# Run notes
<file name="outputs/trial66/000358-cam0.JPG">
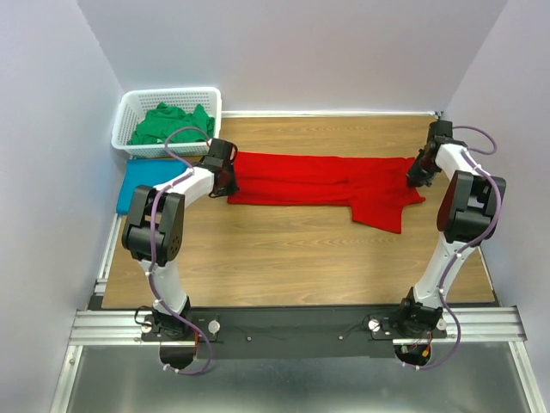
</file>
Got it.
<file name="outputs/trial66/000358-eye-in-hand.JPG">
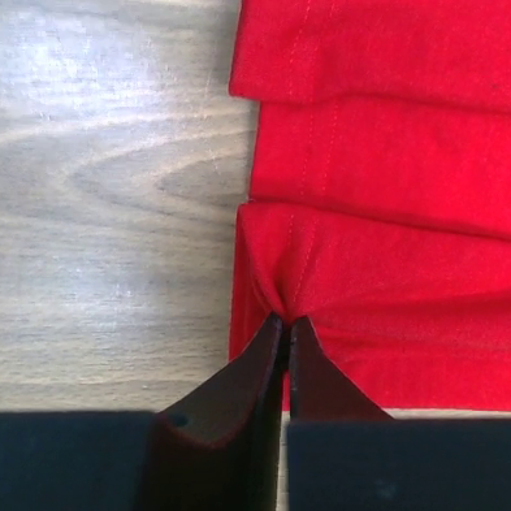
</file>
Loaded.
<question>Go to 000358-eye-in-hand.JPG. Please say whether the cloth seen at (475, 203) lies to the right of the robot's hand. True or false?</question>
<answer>True</answer>
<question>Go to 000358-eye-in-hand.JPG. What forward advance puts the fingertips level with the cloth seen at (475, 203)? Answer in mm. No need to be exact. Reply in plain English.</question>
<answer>Roughly 34 mm.</answer>
